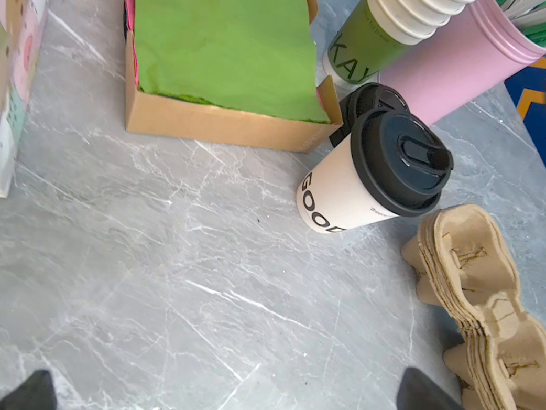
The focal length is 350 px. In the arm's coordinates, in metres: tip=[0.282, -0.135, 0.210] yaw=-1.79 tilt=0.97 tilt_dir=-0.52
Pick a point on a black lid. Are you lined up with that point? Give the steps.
Black lid: at (403, 160)
Spot straight below the gripper: (126, 373)
Gap right in the picture ≈ 0.172 m
Gap up in the picture ≈ 0.137 m
Picture right, in the arm's axes = (cos(yaw), sin(yaw)) = (cos(-1.79), sin(-1.79)) = (-0.217, -0.976)
Picture up, in the arm's axes = (-sin(yaw), cos(yaw)) = (0.976, -0.217)
Move = gap right · picture right + gap up · picture up = 0.172 · (-0.217, -0.976) + 0.137 · (0.976, -0.217) = (0.096, -0.198) m
Goal = tip + move = (0.282, -0.135) + (0.096, -0.198) = (0.378, -0.333) m
Length of the move = √(0.096² + (-0.198)²) = 0.220 m
Lined up (within 0.02 m)? 0.220 ≥ 0.02, so no
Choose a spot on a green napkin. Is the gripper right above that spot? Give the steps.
Green napkin: at (225, 44)
Spot straight below the gripper: (126, 373)
Gap right in the picture ≈ 0.054 m
Gap up in the picture ≈ 0.269 m
Picture right, in the arm's axes = (cos(yaw), sin(yaw)) = (cos(-1.79), sin(-1.79)) = (-0.217, -0.976)
Picture up, in the arm's axes = (-sin(yaw), cos(yaw)) = (0.976, -0.217)
Move = gap right · picture right + gap up · picture up = 0.054 · (-0.217, -0.976) + 0.269 · (0.976, -0.217) = (0.251, -0.111) m
Goal = tip + move = (0.282, -0.135) + (0.251, -0.111) = (0.533, -0.246) m
Length of the move = √(0.251² + (-0.111)²) = 0.274 m
Lined up (within 0.02 m)? 0.274 ≥ 0.02, so no
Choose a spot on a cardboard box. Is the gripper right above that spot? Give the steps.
Cardboard box: at (155, 114)
Spot straight below the gripper: (126, 373)
Gap right in the picture ≈ -0.004 m
Gap up in the picture ≈ 0.185 m
Picture right, in the arm's axes = (cos(yaw), sin(yaw)) = (cos(-1.79), sin(-1.79)) = (-0.217, -0.976)
Picture up, in the arm's axes = (-sin(yaw), cos(yaw)) = (0.976, -0.217)
Move = gap right · picture right + gap up · picture up = -0.004 · (-0.217, -0.976) + 0.185 · (0.976, -0.217) = (0.181, -0.036) m
Goal = tip + move = (0.282, -0.135) + (0.181, -0.036) = (0.463, -0.171) m
Length of the move = √(0.181² + (-0.036)²) = 0.185 m
Lined up (within 0.02 m)? 0.185 ≥ 0.02, so no
